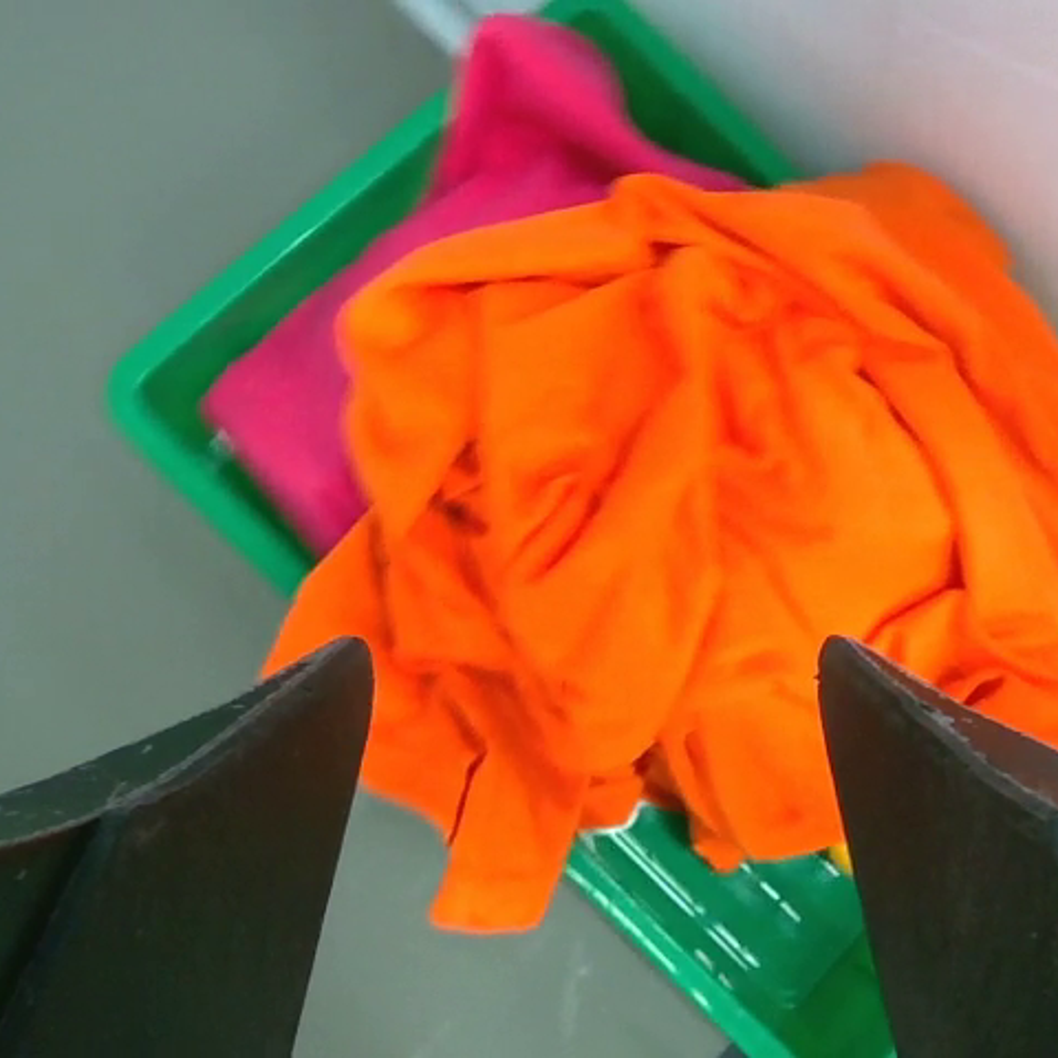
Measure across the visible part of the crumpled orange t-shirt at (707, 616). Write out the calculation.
Actual size ≈ 22.3 cm
Edge pixels: (621, 181), (756, 860)
Size in pixels = √((756 − 621)² + (860 − 181)²) = 692 px
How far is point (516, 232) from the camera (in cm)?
24.5
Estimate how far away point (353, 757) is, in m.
0.140
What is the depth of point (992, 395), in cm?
26.3
